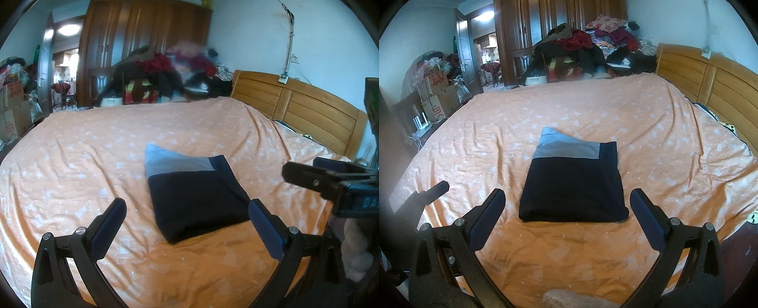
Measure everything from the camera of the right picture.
[INFO] object width the garment seen at (573, 182): 0.27 m
[INFO] distance the orange bed seen at (663, 151) to the garment seen at (573, 182): 0.37 m
[INFO] farther target (the orange bed seen at (663, 151), the garment seen at (573, 182)): the orange bed
